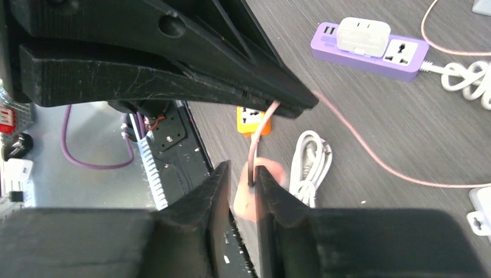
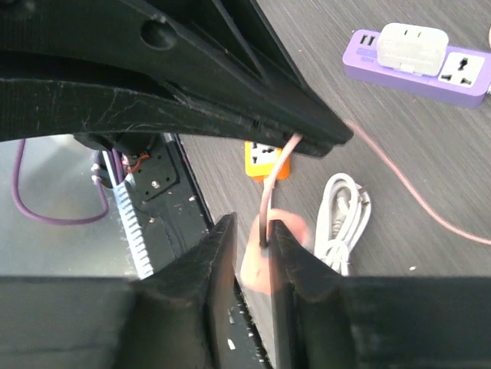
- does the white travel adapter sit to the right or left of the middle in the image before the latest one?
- Right
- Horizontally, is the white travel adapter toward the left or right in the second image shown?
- Right
